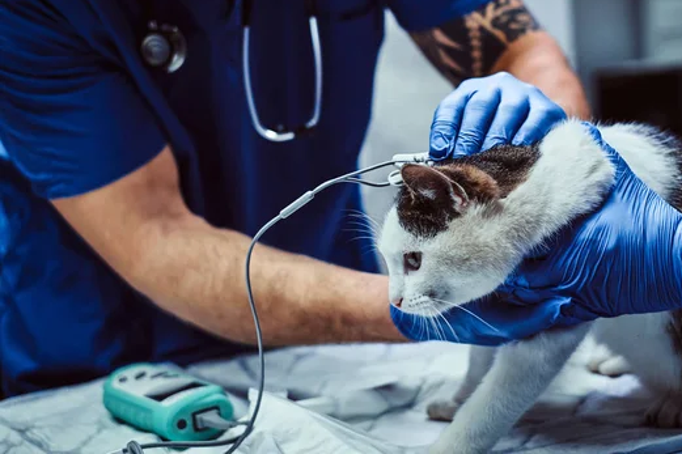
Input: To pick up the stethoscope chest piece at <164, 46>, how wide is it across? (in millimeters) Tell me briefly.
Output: To fit around the stethoscope chest piece at <164, 46>, the fingers should spread 46 mm.
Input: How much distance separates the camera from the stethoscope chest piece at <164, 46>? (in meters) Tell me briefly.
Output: From the lens, the stethoscope chest piece at <164, 46> is about 1.015 m away.
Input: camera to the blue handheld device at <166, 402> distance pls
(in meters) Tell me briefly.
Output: The blue handheld device at <166, 402> appears at a camera distance of 0.857 m.
